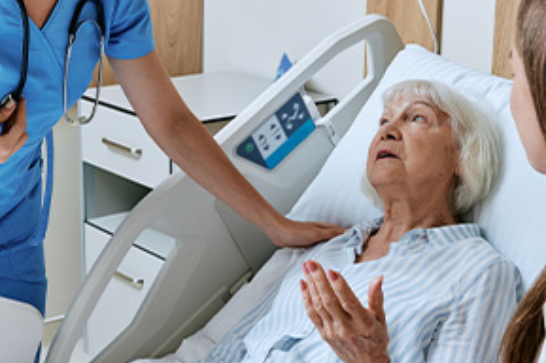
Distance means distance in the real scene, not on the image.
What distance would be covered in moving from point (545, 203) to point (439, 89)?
11.9 inches

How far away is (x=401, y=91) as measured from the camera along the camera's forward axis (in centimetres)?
214

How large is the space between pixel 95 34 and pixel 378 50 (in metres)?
0.71

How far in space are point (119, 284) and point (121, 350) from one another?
1053 millimetres

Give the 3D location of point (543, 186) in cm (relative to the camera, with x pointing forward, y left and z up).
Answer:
(197, -47, -1)

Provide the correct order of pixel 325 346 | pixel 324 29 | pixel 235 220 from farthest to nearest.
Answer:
pixel 324 29
pixel 235 220
pixel 325 346

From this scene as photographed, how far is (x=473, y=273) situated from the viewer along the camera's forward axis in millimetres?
1868

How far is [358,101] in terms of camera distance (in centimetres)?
253

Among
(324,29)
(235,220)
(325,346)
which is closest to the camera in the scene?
(325,346)

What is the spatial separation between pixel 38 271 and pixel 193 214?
12.6 inches

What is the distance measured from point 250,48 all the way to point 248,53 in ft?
0.07

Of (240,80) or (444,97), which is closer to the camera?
(444,97)

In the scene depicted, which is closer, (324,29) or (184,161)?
(184,161)

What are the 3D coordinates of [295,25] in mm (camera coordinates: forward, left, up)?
(3351, -66, 457)

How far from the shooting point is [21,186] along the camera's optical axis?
2.17 m

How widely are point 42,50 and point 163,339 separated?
63cm

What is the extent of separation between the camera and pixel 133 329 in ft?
7.30

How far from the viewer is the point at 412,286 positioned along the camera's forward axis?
6.29ft

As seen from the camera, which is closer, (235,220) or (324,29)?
(235,220)

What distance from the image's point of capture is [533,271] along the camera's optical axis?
1.90 metres

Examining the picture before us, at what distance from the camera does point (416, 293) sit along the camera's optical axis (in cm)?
190

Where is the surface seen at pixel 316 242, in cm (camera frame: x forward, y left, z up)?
(223, -8, -12)

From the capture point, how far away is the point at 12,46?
1.98 meters
